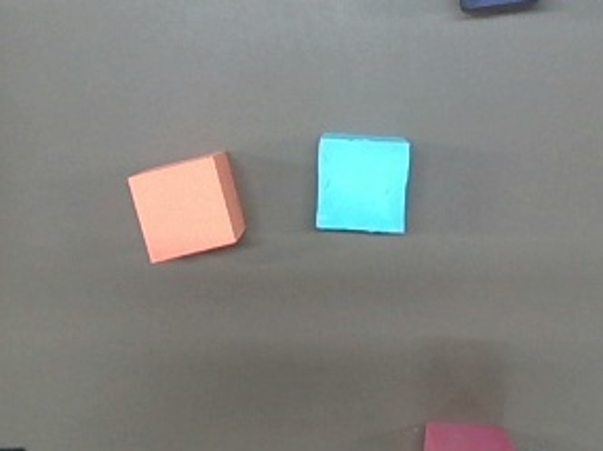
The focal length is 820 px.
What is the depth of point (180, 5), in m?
0.590
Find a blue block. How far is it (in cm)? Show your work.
Pixel: (363, 169)
Edges: (359, 231), (365, 137)
Size in the image = √((365 − 359)² + (231 − 137)²) = 94 px
Real size ≈ 6.3 cm
Distance from the camera = focal length × real size / size in the image = 820 × 6.3 / 94 = 55.0 cm
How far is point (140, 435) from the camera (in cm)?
62.4
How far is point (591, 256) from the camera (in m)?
0.603
